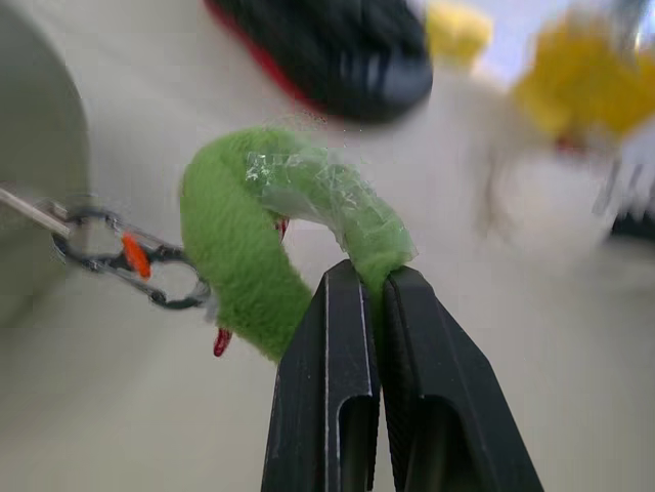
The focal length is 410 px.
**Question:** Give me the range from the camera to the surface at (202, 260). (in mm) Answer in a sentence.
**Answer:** The depth of the surface at (202, 260) is 97 mm.

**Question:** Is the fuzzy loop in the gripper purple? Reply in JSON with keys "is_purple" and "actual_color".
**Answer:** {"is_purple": false, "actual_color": "green"}

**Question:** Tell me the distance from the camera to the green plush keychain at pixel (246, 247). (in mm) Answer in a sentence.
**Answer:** Looking through the camera, the green plush keychain at pixel (246, 247) is about 94 mm away.

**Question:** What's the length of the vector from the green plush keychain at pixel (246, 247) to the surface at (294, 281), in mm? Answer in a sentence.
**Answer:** The segment joining the green plush keychain at pixel (246, 247) and the surface at (294, 281) has a length of 14 mm.

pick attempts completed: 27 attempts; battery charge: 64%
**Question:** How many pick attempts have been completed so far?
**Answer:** 27 attempts

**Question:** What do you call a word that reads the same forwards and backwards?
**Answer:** A palindrome

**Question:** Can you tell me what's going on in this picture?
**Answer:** A dark two-jawed gripper is holding a fuzzy curved item with clear tape on it and a metal clip attached, above a pale surface with blurry objects in the background.

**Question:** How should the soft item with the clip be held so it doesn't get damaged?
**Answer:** Grip the plush part gently and avoid tugging on the clip or peeling the tape.

